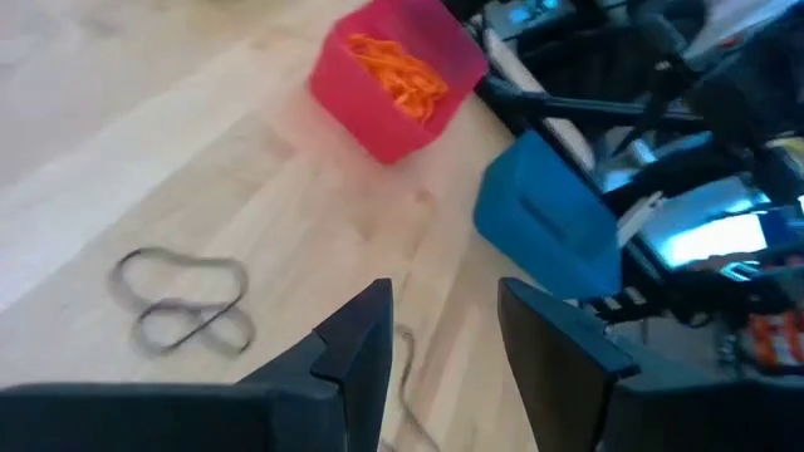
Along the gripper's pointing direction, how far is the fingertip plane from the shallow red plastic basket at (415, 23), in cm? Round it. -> 41
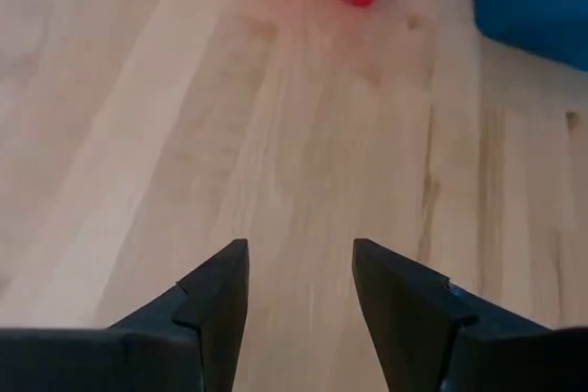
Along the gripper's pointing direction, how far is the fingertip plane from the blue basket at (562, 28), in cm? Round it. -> 26
